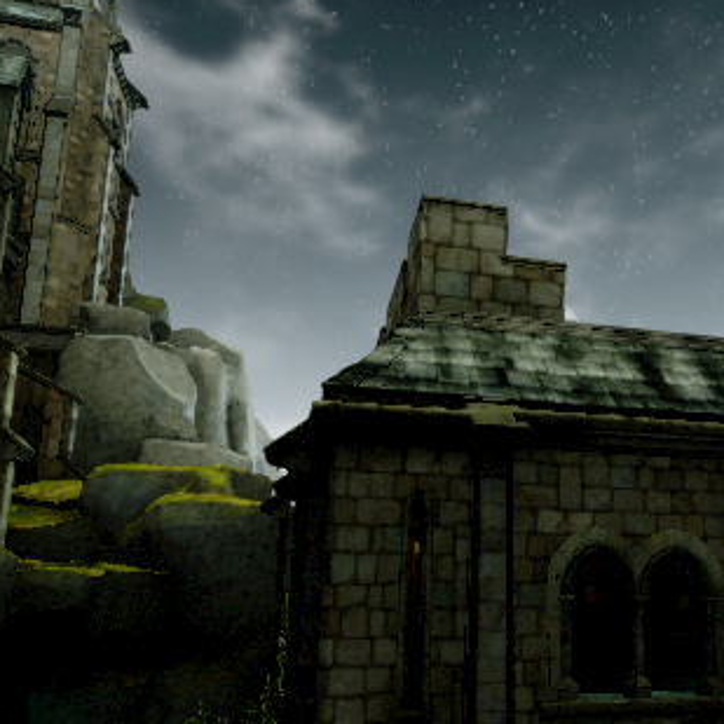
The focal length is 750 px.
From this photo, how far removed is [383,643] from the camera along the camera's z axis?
8.32m

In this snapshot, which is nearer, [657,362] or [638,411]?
[638,411]

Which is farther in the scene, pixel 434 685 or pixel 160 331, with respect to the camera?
pixel 160 331

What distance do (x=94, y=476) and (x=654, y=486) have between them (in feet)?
62.5

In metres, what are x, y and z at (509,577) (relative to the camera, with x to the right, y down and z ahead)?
(1.76, 2.56, 8.49)

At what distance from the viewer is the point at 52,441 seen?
28168 millimetres

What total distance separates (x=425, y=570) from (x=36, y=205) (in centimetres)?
2957

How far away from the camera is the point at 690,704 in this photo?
800cm

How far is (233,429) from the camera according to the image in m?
38.2

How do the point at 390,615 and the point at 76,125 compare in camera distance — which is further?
the point at 76,125

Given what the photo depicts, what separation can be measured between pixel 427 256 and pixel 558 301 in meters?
2.08

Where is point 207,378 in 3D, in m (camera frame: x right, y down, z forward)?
(-6.65, 0.94, 36.12)

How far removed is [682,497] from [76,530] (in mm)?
18899

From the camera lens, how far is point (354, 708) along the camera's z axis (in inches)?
319

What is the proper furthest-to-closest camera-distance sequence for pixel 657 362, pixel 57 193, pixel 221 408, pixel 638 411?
pixel 221 408 → pixel 57 193 → pixel 657 362 → pixel 638 411

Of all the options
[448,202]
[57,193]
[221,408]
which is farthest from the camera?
[221,408]

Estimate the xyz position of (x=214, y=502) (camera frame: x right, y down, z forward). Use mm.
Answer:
(-3964, 4062, 21978)

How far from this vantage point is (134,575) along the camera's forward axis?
808 inches

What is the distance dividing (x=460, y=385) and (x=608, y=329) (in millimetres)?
3038

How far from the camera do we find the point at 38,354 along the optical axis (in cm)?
3176

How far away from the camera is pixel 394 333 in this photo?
34.0 feet

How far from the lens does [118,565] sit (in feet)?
69.6

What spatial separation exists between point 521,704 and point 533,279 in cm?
613
